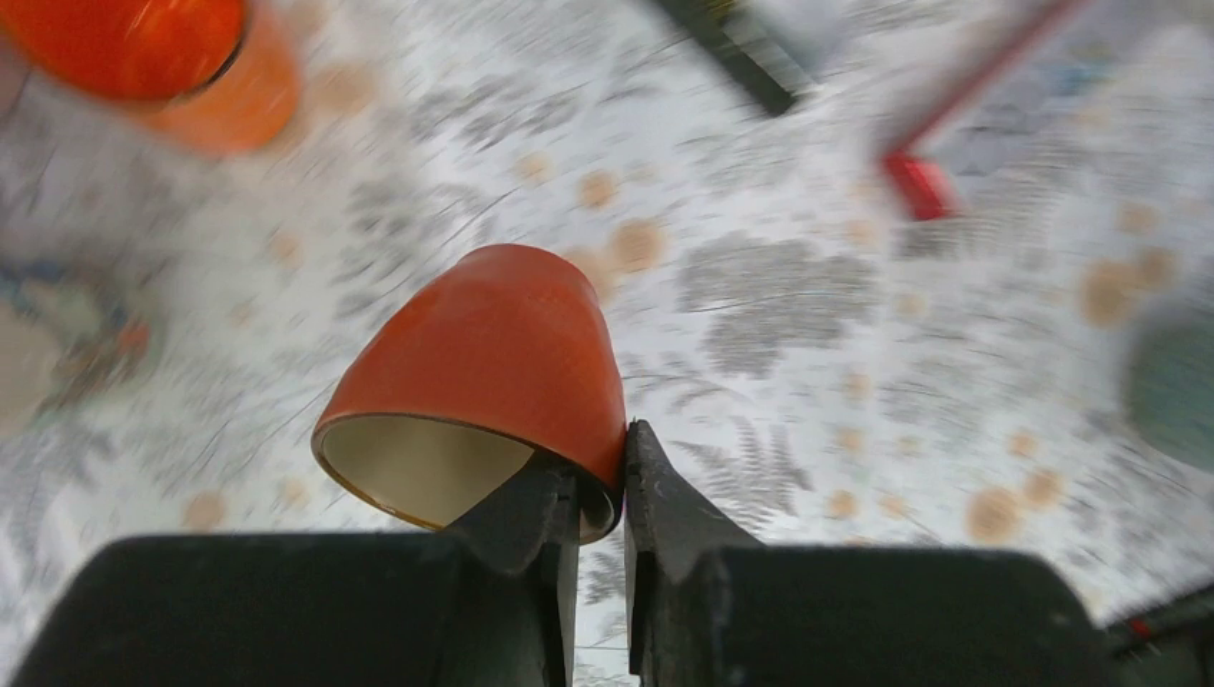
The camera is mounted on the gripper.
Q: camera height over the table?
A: 35.2 centimetres.
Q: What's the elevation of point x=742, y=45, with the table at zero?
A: 3.5 centimetres.
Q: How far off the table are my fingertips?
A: 20.7 centimetres.
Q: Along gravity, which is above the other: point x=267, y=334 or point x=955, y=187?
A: Point x=955, y=187.
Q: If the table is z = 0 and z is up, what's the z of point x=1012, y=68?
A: 4.2 centimetres.
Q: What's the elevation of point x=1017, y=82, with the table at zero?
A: 4.2 centimetres.
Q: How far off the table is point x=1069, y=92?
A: 4.1 centimetres.
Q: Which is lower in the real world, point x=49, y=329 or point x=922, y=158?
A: Point x=922, y=158.
